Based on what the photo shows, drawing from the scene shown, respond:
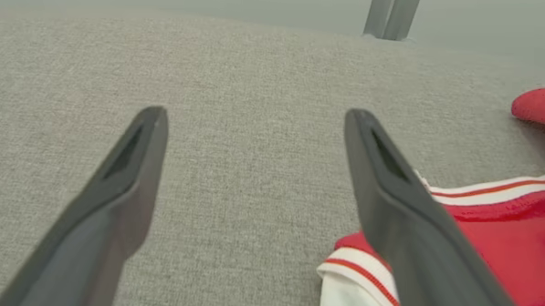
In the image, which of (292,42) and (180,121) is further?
(292,42)

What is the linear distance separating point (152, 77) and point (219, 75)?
51 mm

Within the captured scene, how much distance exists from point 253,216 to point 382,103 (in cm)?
14.9

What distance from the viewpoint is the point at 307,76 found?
1.142 feet

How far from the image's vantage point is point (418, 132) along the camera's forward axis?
1.013 feet

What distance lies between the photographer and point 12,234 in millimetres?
211

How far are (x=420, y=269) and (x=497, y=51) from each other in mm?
818

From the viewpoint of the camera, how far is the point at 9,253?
0.20m

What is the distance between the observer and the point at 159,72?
12.98 inches

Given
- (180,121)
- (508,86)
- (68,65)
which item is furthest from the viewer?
(508,86)

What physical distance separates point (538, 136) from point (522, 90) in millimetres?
73

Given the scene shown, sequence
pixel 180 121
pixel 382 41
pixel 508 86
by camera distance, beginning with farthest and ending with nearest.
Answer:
pixel 382 41, pixel 508 86, pixel 180 121

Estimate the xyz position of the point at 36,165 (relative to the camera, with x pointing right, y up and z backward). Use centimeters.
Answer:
(-13.4, -0.7, -24.5)

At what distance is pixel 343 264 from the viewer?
21.4 centimetres

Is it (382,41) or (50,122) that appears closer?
(50,122)

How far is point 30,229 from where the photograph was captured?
0.702 feet

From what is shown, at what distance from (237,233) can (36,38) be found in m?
0.27

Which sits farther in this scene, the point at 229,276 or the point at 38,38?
the point at 38,38

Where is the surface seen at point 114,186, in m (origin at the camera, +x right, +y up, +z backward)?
(-0.028, -0.006, -0.079)

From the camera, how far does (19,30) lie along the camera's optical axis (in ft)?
1.21

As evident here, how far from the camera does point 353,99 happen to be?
33.0 cm

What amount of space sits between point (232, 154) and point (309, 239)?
71 millimetres

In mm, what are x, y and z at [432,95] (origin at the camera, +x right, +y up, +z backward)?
(126, 47, -352)
